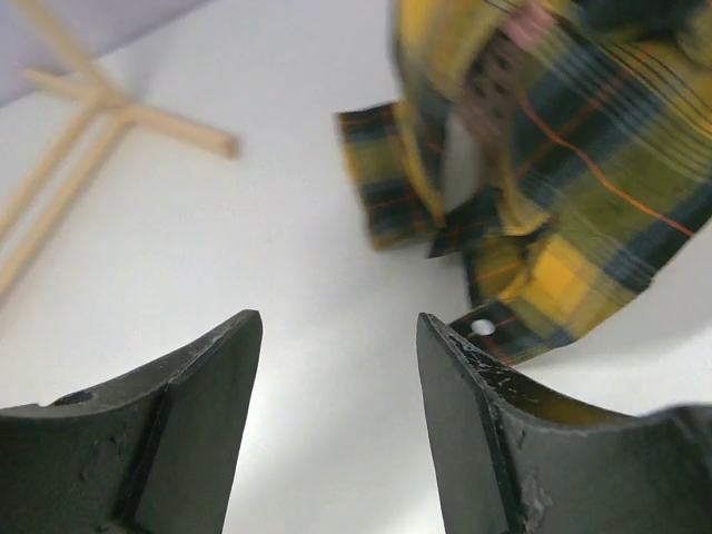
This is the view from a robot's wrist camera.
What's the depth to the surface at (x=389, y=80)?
About 41.3 centimetres.
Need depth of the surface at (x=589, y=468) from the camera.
About 4.5 centimetres.
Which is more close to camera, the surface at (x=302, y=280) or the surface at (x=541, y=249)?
The surface at (x=541, y=249).
